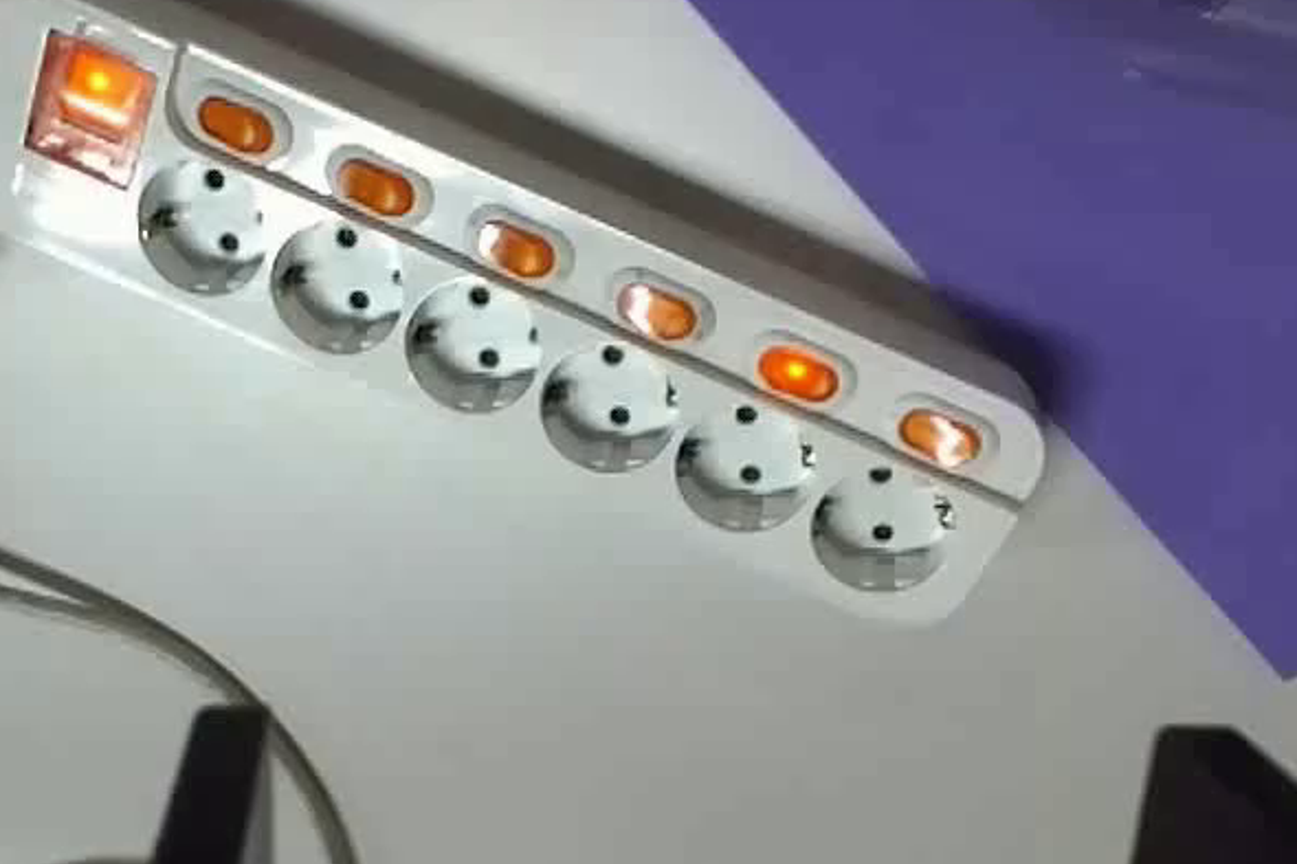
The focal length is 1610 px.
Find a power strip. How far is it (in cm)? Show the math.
Location: (192, 157)
Edge pixels: (439, 407), (551, 164)
Apparent size = √((551 - 439)² + (407 - 164)²) = 268 px
Real size ≈ 7.6 cm
Depth = focal length · real size / apparent size = 1610 · 7.6 / 268 = 45.7 cm
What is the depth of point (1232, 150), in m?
0.42
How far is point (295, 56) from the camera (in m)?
0.45
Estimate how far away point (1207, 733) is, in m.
0.15
